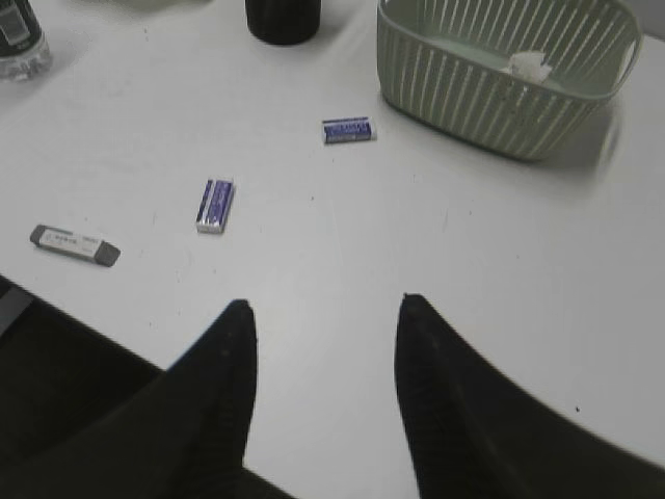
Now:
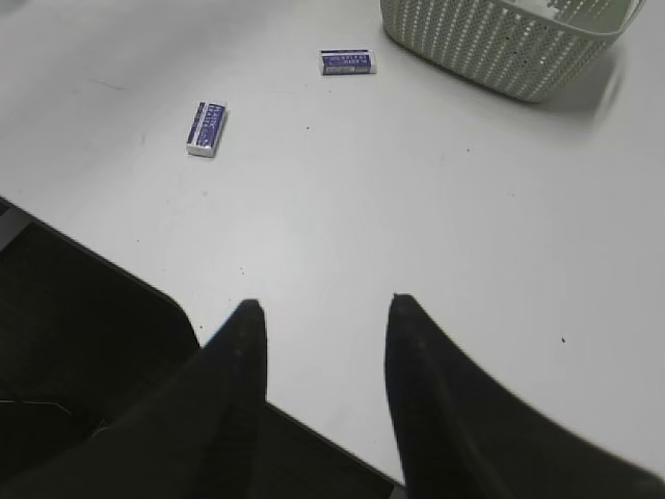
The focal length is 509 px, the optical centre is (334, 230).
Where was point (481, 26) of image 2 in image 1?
[476, 93]
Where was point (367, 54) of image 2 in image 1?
[367, 122]
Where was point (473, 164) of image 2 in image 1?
[477, 225]
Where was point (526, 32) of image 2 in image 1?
[520, 98]
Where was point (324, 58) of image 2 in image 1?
[326, 128]
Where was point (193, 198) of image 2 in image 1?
[203, 275]
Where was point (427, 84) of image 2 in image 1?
[427, 147]
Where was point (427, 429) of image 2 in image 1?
on the gripper
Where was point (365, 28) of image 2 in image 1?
[363, 96]
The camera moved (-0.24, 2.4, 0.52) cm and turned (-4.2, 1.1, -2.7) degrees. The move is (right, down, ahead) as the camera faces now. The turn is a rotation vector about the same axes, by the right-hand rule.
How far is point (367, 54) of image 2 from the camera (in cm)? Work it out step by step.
Same point in image 1: (367, 122)
Lens distortion: small
With the camera's turn undone = (367, 122) rotated by (4.2, -1.1, 2.7) degrees = (364, 84)
Disparity in y = 84 - 54 = 30 px
Pixels from centre = 84 - 230 = -146 px
Depth = (focal length * move down - pixels from centre * move ahead) / disparity = (509 * 2.4 - (-146) * 0.52) / 30 = (1221.6 - (-75.92)) / 30 = 1297.52 / 30 = 43.3 cm
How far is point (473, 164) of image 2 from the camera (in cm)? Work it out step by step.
Same point in image 1: (477, 225)
Lens distortion: small
With the camera's turn undone = (477, 225) rotated by (4.2, -1.1, 2.7) degrees = (468, 194)
Disparity in y = 194 - 164 = 30 px
Pixels from centre = 194 - 230 = -36 px
Depth = (focal length * move down - pixels from centre * move ahead) / disparity = (509 * 2.4 - (-36) * 0.52) / 30 = (1221.6 - (-18.72)) / 30 = 1240.32 / 30 = 41.3 cm
